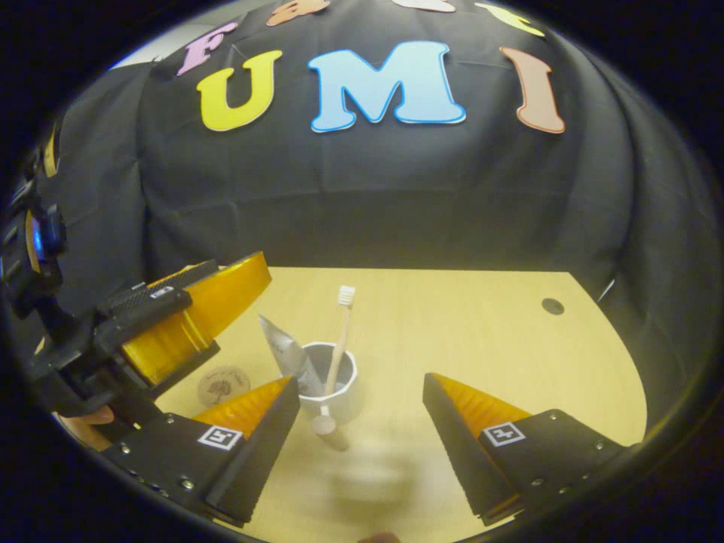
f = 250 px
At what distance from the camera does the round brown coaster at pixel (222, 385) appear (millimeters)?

Approximately 276 mm

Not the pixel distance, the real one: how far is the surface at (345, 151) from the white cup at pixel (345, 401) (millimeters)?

Approximately 563 mm

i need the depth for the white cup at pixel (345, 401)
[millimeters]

Approximately 201 mm

